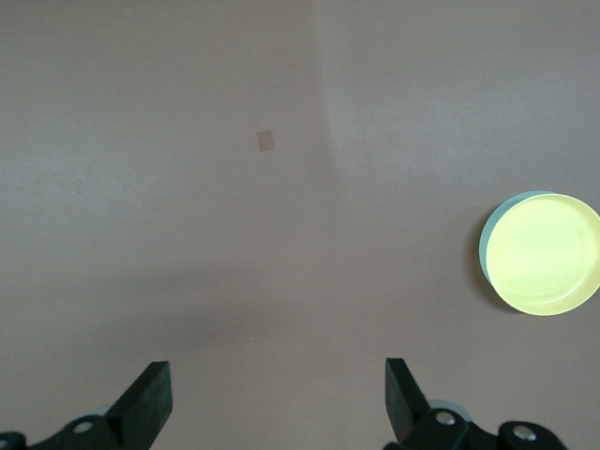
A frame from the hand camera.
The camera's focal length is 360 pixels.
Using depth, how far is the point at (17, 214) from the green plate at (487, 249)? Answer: 743 millimeters
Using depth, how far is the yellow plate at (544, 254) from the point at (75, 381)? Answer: 789 millimeters
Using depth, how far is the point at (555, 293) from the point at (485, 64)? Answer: 376 millimeters
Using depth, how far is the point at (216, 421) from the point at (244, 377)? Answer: 92 millimeters
